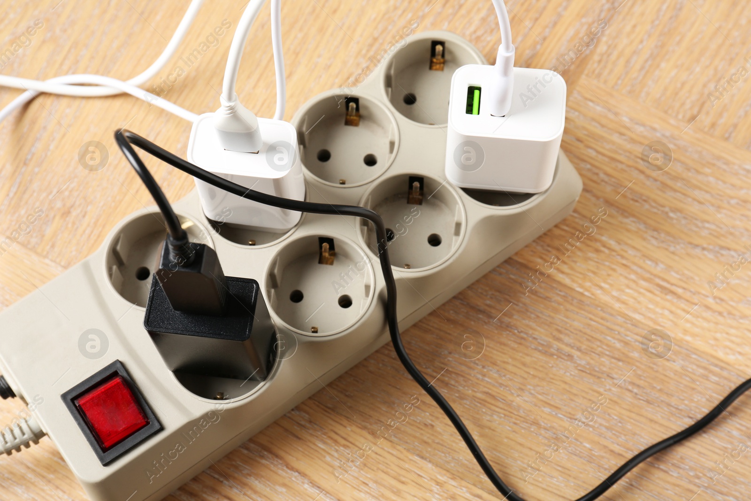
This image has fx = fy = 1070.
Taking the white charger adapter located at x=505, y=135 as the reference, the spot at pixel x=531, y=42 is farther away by 2.9 in.
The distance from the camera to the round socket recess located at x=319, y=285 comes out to 16.8 in.
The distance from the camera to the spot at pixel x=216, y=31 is 18.6 in.
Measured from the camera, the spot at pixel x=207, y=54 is 18.5 in away.
